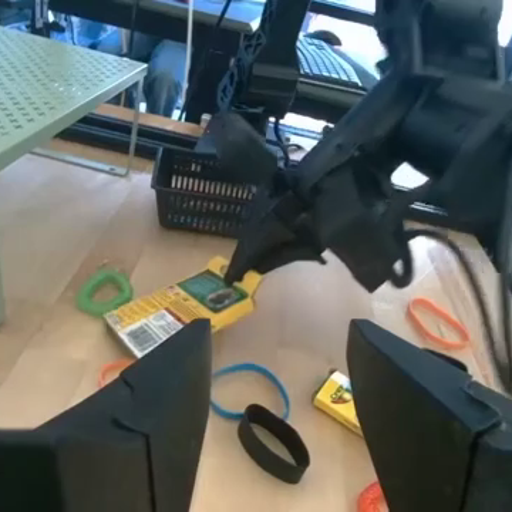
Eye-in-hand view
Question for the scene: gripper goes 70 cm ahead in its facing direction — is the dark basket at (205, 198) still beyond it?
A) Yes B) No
B

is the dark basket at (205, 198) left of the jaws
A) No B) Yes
B

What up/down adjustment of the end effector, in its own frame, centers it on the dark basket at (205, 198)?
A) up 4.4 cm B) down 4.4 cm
B

